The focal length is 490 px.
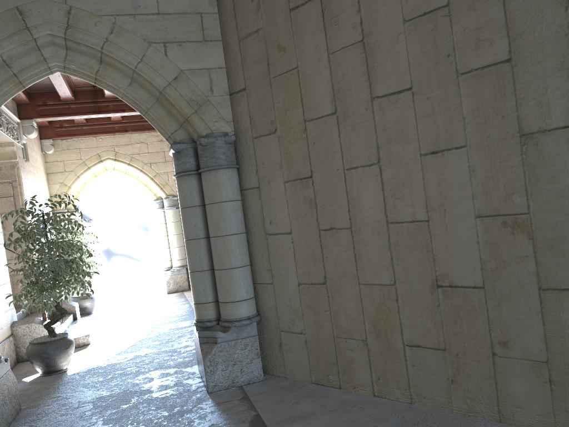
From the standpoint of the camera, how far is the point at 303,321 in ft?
10.8

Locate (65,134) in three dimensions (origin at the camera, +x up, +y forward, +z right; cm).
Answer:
(173, 837, -372)

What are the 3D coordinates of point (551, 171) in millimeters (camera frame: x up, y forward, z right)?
(277, 2104, 1141)

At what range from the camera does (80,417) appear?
10.6 feet

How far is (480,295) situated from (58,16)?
9.87 ft

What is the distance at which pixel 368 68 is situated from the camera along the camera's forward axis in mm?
2685

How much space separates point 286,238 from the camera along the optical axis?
3297 millimetres

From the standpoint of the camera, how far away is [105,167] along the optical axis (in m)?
8.82

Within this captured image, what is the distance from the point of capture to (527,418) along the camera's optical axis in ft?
7.58

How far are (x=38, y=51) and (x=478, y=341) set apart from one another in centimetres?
320

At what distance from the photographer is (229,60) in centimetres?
348

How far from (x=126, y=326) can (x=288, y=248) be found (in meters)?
3.80

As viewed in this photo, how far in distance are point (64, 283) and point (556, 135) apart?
412 cm

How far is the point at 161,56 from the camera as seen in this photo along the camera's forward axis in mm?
3299

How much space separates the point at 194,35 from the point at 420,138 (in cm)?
179

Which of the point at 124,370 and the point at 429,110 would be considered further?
the point at 124,370

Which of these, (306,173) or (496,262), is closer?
(496,262)

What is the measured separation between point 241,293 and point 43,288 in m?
2.03

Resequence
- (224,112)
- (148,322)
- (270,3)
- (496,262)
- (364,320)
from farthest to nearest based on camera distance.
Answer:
(148,322) → (224,112) → (270,3) → (364,320) → (496,262)

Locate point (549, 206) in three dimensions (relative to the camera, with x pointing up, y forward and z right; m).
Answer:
(0.13, 2.13, 1.14)

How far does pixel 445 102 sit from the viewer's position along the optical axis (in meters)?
2.40

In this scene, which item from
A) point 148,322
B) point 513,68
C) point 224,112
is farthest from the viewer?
point 148,322

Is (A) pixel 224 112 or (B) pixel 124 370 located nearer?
(A) pixel 224 112
